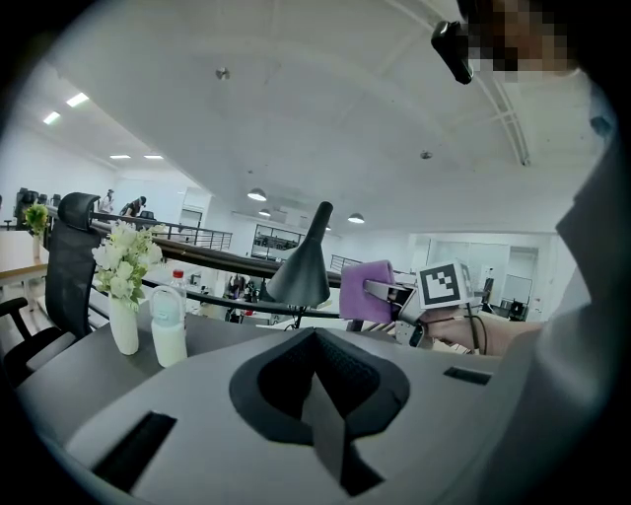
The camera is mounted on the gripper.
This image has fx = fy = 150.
Determine whether the shade at 302,272 is located at a distance greater than 0.2 m from the camera. Yes or no? yes
Compared with the surface at 342,175, is the cloth at 354,296 farther from the camera? Yes or no? no
The shade at 302,272 is how far from the cloth at 354,296? (in m) 0.13 m
What's farther from the viewpoint: the surface at 333,120 or the surface at 232,138? the surface at 232,138
